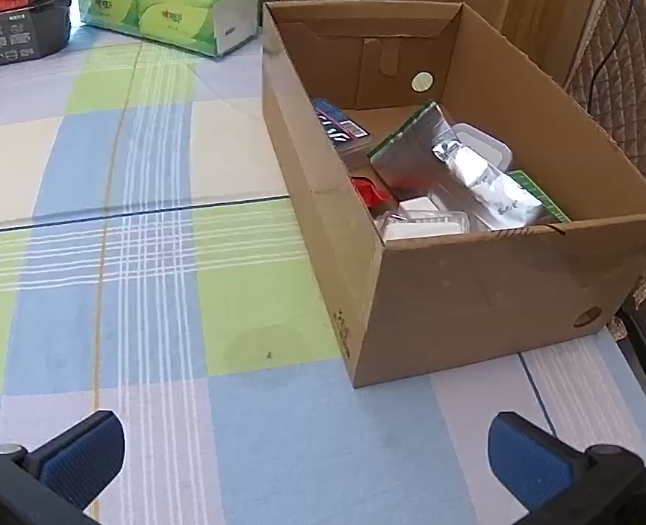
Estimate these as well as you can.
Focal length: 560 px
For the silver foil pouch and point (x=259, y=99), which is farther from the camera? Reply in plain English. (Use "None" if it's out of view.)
As for the silver foil pouch and point (x=259, y=99), the farther away is point (x=259, y=99).
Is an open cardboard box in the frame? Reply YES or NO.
YES
